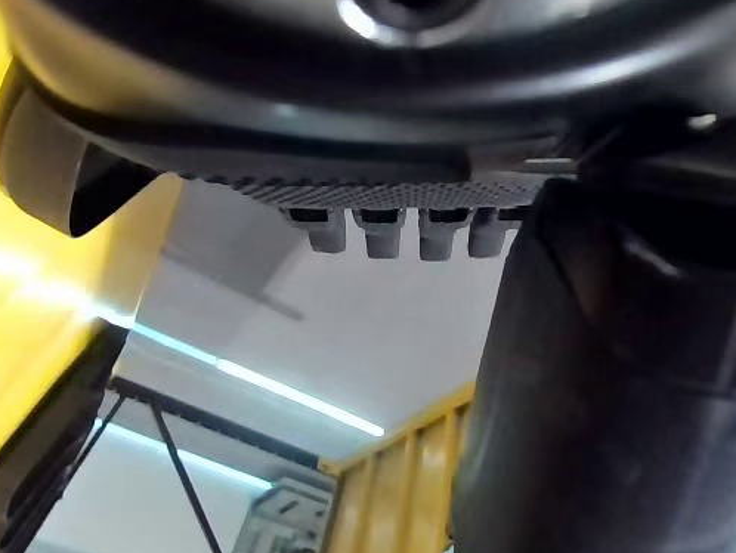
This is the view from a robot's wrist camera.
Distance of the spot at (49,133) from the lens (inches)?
Roughly 6 inches
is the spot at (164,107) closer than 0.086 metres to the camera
Yes
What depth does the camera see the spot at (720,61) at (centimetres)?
Roughly 4 centimetres
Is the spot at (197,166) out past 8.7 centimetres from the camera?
No
